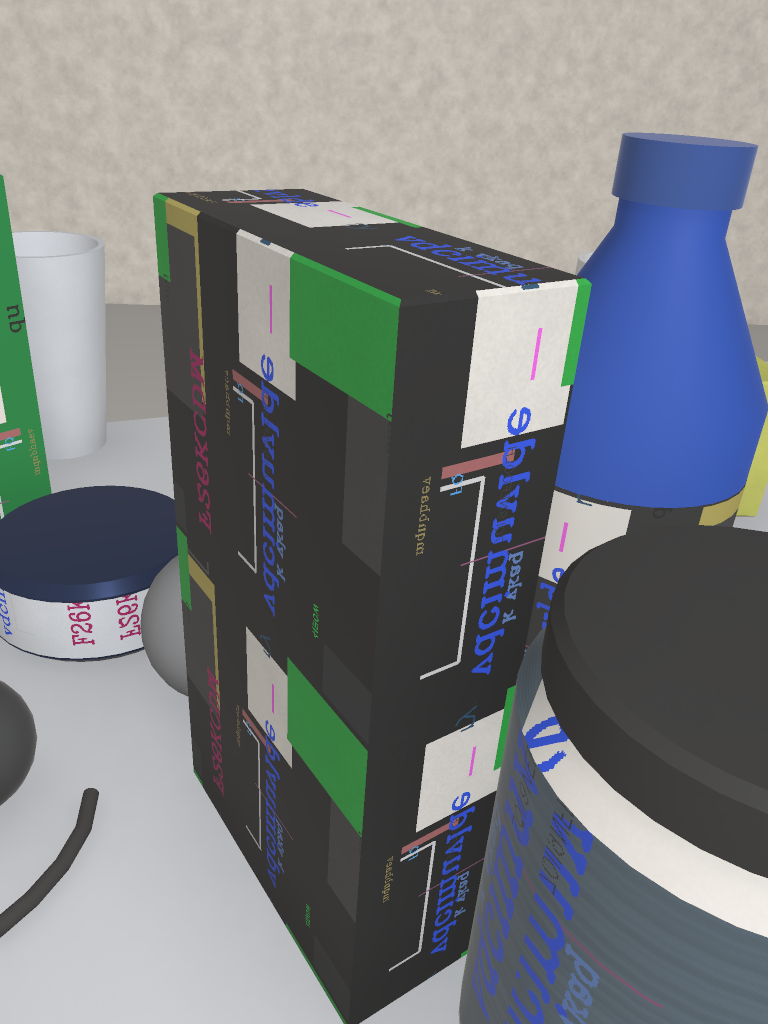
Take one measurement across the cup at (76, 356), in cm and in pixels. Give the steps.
Physical span ≈ 12.1 cm
Edges: (57, 231), (91, 452)
Apparent span = √((91 − 57)² + (452 − 231)²) = 224 px
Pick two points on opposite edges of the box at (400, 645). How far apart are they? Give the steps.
Physical span ≈ 18.6 cm
Edges: (370, 210), (424, 980)
Apparent span = √((424 − 370)² + (980 − 210)²) = 772 px
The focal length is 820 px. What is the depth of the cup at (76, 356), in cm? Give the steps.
Distance = focal length × physical span / apparent span = 820 × 12.1 / 224 = 44.3 cm
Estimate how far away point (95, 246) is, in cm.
43.8
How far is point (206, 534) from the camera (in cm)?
20.2
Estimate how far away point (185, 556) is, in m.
0.220
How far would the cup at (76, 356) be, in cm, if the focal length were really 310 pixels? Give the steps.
Distance = focal length × physical span / apparent span = 310 × 12.1 / 224 = 16.7 cm
